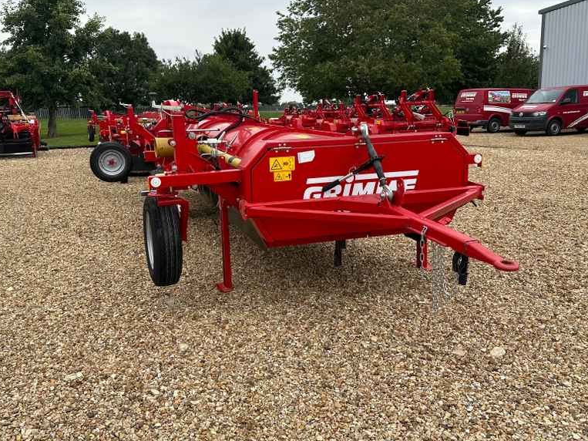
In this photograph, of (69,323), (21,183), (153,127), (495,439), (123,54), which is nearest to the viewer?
(495,439)

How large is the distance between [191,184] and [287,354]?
112 cm

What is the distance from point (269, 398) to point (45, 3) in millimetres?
21649

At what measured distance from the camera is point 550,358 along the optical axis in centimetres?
291

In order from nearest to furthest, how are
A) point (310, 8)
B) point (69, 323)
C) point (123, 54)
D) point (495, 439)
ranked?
point (495, 439) < point (69, 323) < point (310, 8) < point (123, 54)

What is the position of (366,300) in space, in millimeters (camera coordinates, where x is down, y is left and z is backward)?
(516, -467, -3658)

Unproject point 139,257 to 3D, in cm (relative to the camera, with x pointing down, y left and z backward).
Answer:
(31, 132, -470)

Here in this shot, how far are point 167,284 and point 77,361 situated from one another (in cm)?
74

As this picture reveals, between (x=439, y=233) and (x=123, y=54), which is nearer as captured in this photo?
(x=439, y=233)

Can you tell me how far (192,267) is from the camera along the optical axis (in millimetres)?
4412

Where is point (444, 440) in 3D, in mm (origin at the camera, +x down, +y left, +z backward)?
(865, -589, -2259)

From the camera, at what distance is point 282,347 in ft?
9.96

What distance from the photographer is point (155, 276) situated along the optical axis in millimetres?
3425

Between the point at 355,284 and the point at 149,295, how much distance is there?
4.70 feet

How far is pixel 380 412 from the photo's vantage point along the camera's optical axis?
8.03ft

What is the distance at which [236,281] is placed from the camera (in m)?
4.02

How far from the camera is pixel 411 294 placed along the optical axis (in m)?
3.75

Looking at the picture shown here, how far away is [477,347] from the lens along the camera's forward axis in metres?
3.03

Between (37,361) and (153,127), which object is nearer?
(37,361)

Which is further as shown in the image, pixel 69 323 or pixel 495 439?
pixel 69 323

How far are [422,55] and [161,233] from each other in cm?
2330

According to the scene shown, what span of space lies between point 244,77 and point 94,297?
4161 centimetres

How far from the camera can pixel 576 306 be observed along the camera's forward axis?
3.55 metres
